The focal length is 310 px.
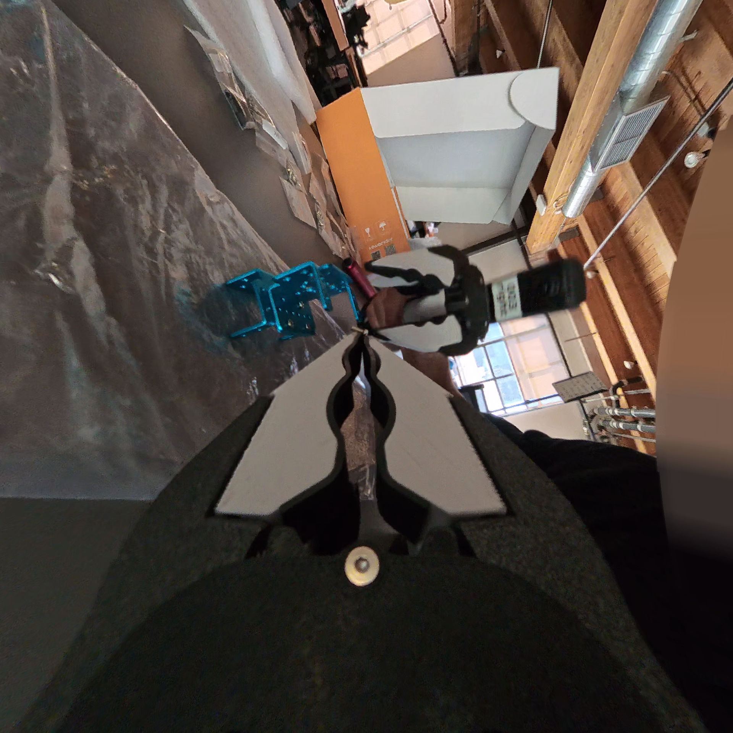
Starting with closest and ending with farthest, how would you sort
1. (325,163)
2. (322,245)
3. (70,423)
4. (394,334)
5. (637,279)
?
(70,423) < (394,334) < (322,245) < (325,163) < (637,279)

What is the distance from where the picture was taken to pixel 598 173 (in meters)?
3.327

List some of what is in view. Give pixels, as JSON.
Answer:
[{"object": "clear plastic bag", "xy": [119, 257]}]

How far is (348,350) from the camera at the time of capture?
0.393 ft

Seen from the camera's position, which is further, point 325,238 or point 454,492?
point 325,238

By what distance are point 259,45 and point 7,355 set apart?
1.395 feet

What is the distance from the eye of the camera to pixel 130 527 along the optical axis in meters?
0.095

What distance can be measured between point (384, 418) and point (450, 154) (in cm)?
71.1

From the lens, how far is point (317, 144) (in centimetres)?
47.7

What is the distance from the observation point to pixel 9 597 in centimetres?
6.9

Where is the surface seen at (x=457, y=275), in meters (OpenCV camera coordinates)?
(0.082, -0.082, 0.277)

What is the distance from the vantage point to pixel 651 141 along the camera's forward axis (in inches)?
126.41

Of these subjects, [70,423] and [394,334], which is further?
[394,334]

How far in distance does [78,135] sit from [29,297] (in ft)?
0.239

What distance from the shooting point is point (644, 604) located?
0.662 ft

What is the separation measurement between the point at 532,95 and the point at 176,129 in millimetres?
482

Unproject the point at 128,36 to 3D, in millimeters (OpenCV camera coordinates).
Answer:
(-119, -166, 155)

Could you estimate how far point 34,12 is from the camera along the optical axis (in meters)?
0.111
